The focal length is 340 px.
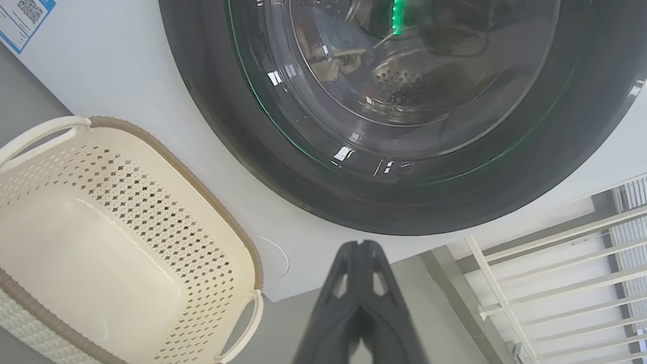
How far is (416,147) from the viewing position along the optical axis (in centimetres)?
43.3

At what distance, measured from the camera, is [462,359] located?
1462 mm

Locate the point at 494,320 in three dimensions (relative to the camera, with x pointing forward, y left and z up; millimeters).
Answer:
(1896, -1038, -846)

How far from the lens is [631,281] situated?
5.149 feet

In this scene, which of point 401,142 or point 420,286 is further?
point 420,286

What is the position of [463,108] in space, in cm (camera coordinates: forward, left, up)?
(40.9, -17.2, 9.0)

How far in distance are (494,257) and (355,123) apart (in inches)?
63.30

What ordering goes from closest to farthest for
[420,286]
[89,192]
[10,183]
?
[10,183] → [89,192] → [420,286]

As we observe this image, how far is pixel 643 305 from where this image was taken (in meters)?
1.640

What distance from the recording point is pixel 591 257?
5.030ft

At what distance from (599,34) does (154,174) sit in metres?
0.531

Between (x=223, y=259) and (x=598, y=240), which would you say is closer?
(x=223, y=259)

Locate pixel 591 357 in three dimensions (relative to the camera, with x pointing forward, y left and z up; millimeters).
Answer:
(1950, -1791, -1173)

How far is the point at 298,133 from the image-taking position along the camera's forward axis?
425 millimetres

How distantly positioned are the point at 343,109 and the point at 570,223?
1653mm

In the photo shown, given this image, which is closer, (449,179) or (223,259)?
(449,179)

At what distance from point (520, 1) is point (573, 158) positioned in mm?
173

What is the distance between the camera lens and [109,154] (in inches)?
18.27

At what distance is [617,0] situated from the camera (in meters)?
0.280

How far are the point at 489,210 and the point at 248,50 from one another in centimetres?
33.2

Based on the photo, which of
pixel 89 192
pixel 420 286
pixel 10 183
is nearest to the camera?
pixel 10 183

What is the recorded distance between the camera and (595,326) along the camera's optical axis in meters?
1.728

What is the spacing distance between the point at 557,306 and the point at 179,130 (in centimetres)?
209.3
